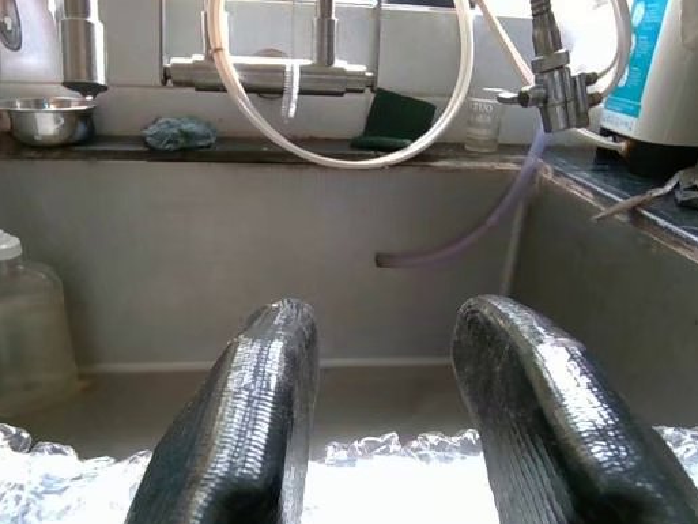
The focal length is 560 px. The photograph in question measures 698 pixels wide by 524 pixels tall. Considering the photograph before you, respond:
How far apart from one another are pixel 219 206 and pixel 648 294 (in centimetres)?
36.2

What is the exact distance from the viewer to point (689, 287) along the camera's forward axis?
0.320 metres

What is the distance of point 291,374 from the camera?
0.231 ft

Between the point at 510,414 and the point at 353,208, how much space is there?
0.455 meters

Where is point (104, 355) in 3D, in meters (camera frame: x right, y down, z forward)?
(-0.251, 0.097, 0.552)

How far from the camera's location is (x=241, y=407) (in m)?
0.062

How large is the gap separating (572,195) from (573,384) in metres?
0.422

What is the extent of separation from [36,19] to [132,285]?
0.248 metres

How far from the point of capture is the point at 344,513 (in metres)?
0.121

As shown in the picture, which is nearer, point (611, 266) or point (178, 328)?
point (611, 266)

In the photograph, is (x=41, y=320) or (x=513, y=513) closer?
(x=513, y=513)

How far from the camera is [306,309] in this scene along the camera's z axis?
0.095 metres

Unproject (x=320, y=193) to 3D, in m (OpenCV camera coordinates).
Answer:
(-0.027, -0.064, 0.515)

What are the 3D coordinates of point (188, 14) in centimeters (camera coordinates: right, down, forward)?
(-14.2, -21.9, 48.5)

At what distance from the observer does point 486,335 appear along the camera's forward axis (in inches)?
3.45

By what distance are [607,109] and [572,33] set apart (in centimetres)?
8.1

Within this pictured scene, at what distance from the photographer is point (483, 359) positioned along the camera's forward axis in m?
0.089

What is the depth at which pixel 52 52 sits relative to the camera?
488 mm

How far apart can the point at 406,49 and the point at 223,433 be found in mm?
520

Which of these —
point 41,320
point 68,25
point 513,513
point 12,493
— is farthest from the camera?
point 41,320

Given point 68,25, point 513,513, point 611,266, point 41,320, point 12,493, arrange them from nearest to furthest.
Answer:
point 513,513, point 12,493, point 68,25, point 611,266, point 41,320

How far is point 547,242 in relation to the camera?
1.588 ft

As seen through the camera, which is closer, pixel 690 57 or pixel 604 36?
pixel 690 57
